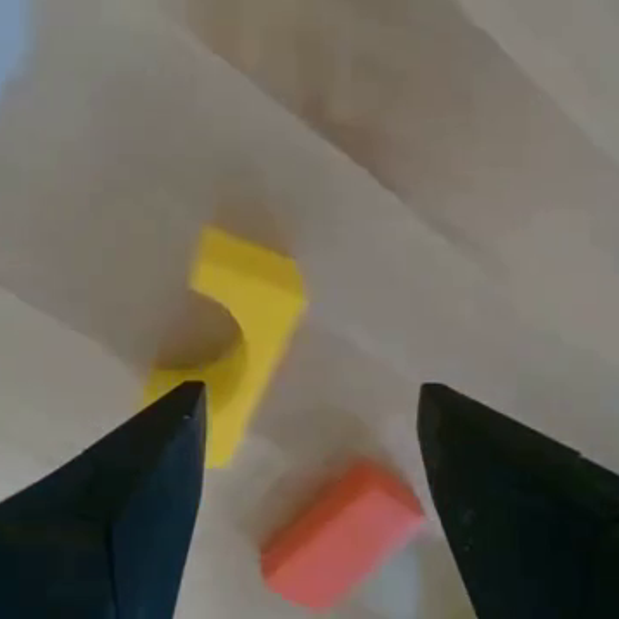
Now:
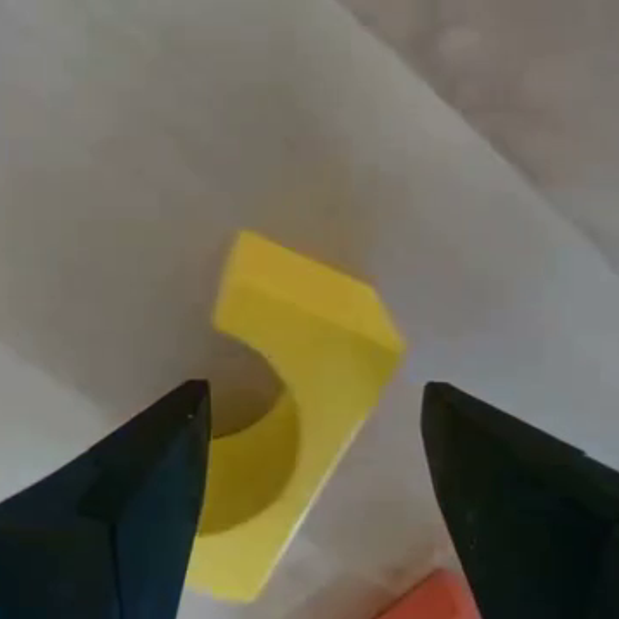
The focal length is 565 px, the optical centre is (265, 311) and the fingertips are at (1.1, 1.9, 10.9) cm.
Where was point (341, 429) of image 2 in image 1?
[274, 357]
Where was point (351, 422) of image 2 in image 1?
[281, 352]
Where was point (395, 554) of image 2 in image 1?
[326, 447]
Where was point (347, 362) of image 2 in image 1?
[280, 311]
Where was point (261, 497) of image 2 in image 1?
[226, 398]
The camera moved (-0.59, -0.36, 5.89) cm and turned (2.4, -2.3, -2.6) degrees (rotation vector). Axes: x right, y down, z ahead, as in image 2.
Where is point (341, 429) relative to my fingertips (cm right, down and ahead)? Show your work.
Same point in image 1: (274, 357)
Lens distortion: small
Corrected for the turn = (274, 357) rotated by (-2.4, 2.3, 2.6) degrees = (294, 382)
Parallax in x = 294 - 341 = -47 px
Pixels from centre = 294 - 265 = 29 px
Depth = (focal length * move right - pixels from centre * move ahead) / parallax = (565 * (-0.59) - 29 * 5.89) / (-47) = (-333.35 - 170.81) / (-47) = -504.16 / (-47) = 10.7 cm
Right of the camera = (x - centre x) * depth / focal length = (341 - 265) * 10.7 / 565 = 1.4 cm
Down from the camera = (y - centre y) * depth / focal length = (429 - 311) * 10.7 / 565 = 2.2 cm
From the fingertips = (right, down, depth) - fingertips = (1.4, 2.2, 10.7) - (1.1, 1.9, 10.9) = (0.3, 0.3, -0.2) cm
Between the fingers? yes
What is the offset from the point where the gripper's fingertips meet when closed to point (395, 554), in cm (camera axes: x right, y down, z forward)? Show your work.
Same point in image 1: (326, 447)
Lens distortion: small
Corrected for the turn = (326, 447) rotated by (-2.4, 2.3, 2.6) degrees = (343, 476)
Parallax in y = 476 - 554 = -78 px
Pixels from centre = 476 - 311 = 165 px
Depth = (focal length * move down - pixels from centre * move ahead) / parallax = (565 * (-0.36) - 165 * 5.89) / (-78) = (-203.4 - 971.85) / (-78) = -1175.25 / (-78) = 15.1 cm
Right of the camera = (x - centre x) * depth / focal length = (395 - 265) * 15.1 / 565 = 3.5 cm
Down from the camera = (y - centre y) * depth / focal length = (554 - 311) * 15.1 / 565 = 6.5 cm
From the fingertips = (right, down, depth) - fingertips = (3.5, 6.5, 15.1) - (1.1, 1.9, 10.9) = (2.4, 4.6, 4.2) cm
Between the fingers? no
